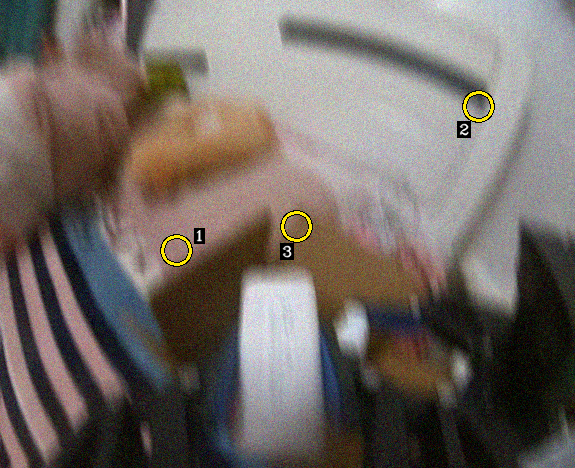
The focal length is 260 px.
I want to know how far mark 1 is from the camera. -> Somewhere near 34.5 centimetres.
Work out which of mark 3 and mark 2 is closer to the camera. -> Mark 3 is the nearer one.
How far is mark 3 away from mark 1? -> About 19.0 centimetres, straight-line.
